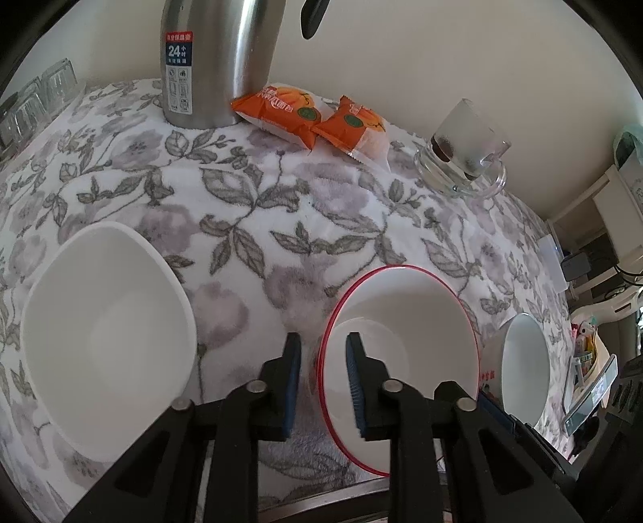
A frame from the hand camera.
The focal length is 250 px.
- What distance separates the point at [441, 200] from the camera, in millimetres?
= 264
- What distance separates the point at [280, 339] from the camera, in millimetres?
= 159
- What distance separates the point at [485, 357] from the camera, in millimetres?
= 167
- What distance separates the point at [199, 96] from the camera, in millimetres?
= 174
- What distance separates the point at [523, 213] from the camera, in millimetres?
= 368
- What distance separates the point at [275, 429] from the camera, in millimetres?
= 65
